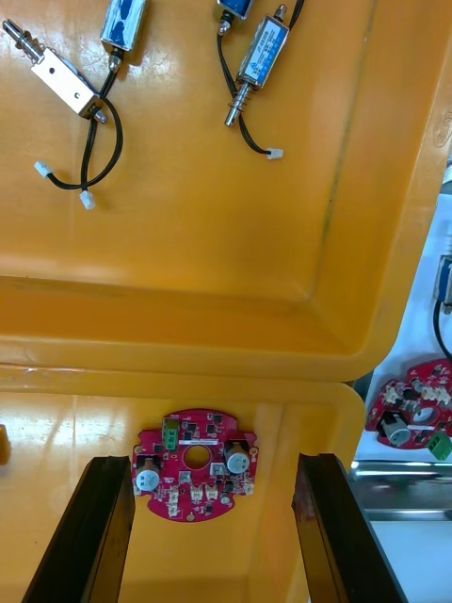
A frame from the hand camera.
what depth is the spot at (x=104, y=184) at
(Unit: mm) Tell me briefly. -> That's 208 mm.
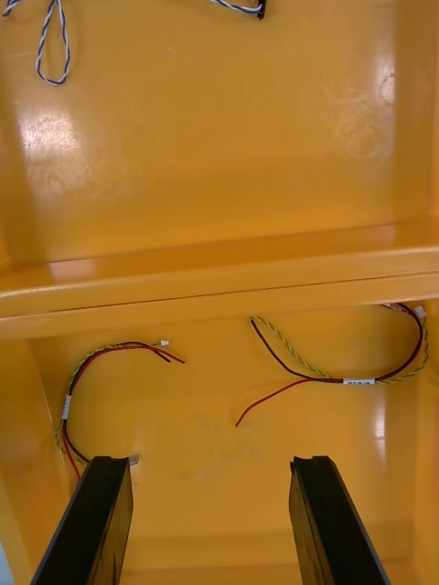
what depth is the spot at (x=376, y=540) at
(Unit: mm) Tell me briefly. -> That's 324 mm.
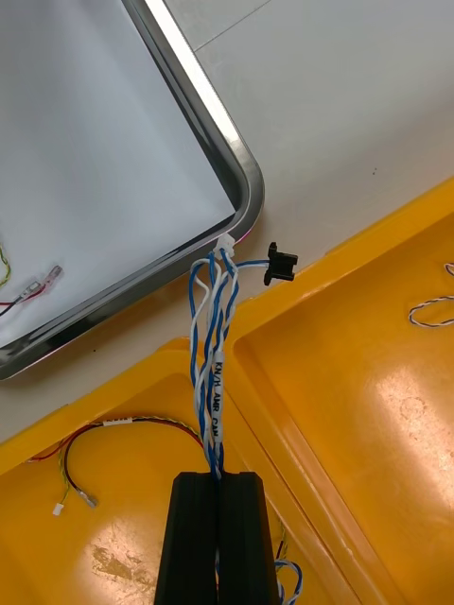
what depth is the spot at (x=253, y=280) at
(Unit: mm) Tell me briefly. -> That's 282 mm.
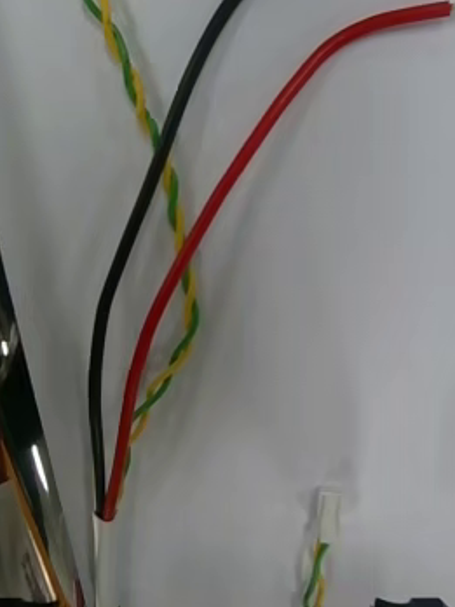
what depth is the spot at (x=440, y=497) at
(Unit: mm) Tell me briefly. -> That's 120 mm.
